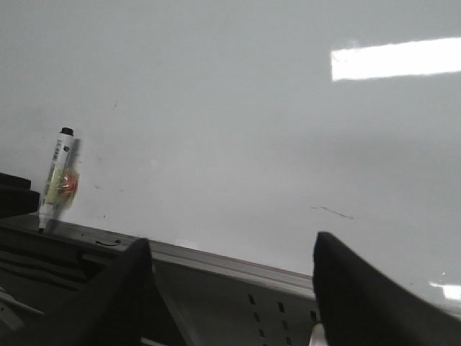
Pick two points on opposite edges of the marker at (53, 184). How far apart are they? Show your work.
Real span ≈ 13.6 cm
Edges: (41, 232), (68, 128)
Span in pixels = √((68 − 41)² + (232 − 128)²) = 107 px
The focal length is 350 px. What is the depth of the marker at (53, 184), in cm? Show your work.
Distance = focal length × real span ÷ span in pixels = 350 × 13.6 ÷ 107 = 44.5 cm
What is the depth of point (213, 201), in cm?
36.0
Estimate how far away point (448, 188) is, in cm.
28.1
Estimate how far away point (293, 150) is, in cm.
33.4
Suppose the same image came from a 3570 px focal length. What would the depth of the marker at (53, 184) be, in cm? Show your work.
Distance = focal length × real span ÷ span in pixels = 3570 × 13.6 ÷ 107 = 453.8 cm
